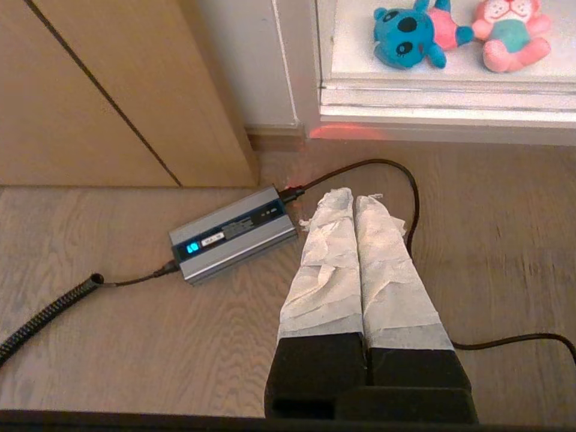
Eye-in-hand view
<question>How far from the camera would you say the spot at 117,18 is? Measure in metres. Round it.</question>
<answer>Roughly 0.45 m from the viewpoint.</answer>
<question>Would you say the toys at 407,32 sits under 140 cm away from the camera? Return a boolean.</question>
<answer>True</answer>
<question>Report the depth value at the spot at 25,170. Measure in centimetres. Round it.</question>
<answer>Roughly 82 cm from the viewpoint.</answer>
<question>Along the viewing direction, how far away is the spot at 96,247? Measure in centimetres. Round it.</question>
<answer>84 cm from the camera.</answer>
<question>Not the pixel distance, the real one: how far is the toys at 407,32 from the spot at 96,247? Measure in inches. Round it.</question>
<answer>About 30 in apart.</answer>
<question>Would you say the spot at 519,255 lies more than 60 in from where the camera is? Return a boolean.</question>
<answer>False</answer>
